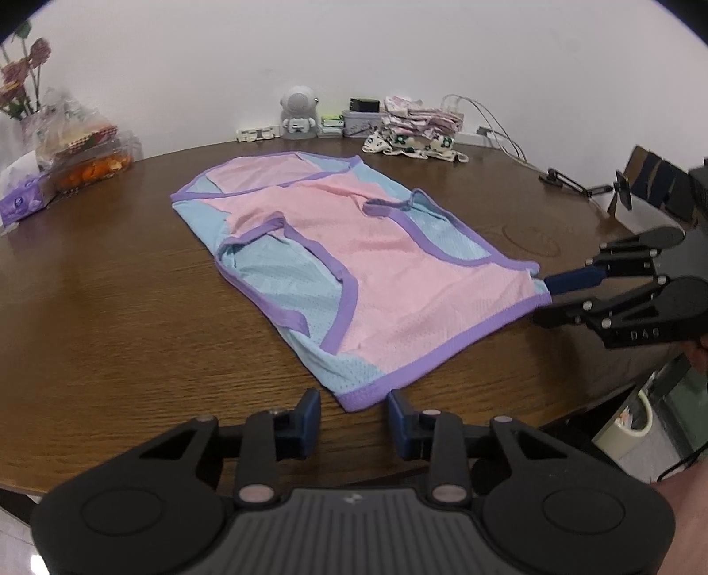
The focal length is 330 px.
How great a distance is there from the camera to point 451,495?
0.196 ft

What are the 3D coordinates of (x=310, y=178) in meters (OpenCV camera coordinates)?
(-0.063, -0.199, 0.434)

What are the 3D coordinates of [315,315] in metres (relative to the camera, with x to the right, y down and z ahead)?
(-0.027, -0.002, 0.229)

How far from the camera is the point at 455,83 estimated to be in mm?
685

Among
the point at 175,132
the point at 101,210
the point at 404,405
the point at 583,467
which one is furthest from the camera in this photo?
the point at 175,132

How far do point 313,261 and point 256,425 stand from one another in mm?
200

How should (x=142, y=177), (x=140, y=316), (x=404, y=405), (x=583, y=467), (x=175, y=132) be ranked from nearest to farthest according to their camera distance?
(x=583, y=467) < (x=404, y=405) < (x=140, y=316) < (x=142, y=177) < (x=175, y=132)

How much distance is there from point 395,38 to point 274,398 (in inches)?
33.60

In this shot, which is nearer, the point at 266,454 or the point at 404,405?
the point at 266,454

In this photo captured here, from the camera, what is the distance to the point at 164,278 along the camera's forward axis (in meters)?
0.26

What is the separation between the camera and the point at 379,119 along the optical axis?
67.5 centimetres

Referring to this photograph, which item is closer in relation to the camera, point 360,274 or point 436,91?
point 360,274

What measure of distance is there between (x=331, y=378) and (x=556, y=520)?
149 mm

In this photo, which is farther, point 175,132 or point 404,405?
point 175,132

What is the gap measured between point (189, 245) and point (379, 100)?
632 mm

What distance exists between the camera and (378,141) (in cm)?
59.5

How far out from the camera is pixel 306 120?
26.21 inches

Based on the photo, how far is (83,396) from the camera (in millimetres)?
163

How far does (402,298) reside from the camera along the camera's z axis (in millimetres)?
247

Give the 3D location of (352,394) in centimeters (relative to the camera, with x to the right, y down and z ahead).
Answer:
(-0.2, 4.1, 17.6)

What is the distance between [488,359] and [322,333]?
0.11 m

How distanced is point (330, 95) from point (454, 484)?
850 mm

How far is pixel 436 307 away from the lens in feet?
0.78
